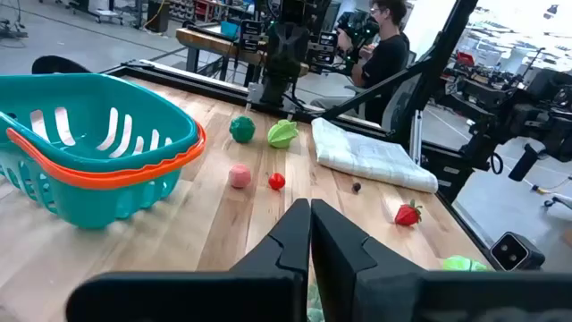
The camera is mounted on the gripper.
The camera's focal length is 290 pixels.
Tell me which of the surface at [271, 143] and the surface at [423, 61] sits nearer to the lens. The surface at [271, 143].
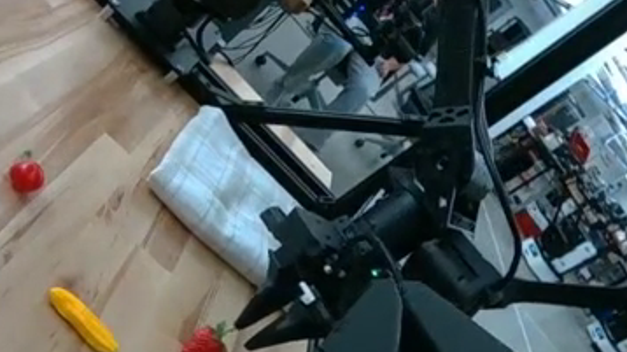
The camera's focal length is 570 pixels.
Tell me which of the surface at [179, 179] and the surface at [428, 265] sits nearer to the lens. The surface at [428, 265].
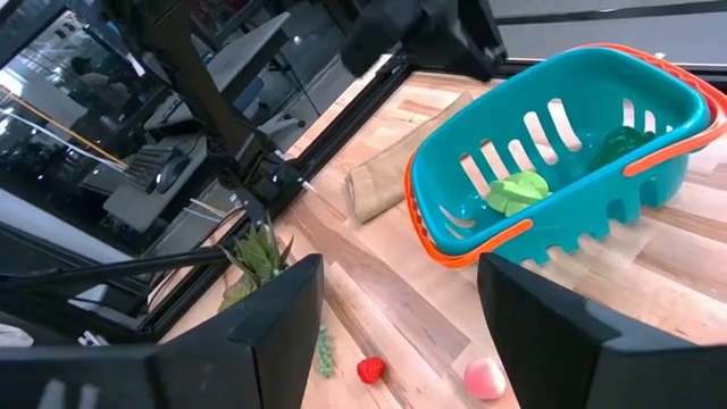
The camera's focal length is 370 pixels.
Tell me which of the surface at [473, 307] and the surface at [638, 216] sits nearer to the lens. The surface at [638, 216].
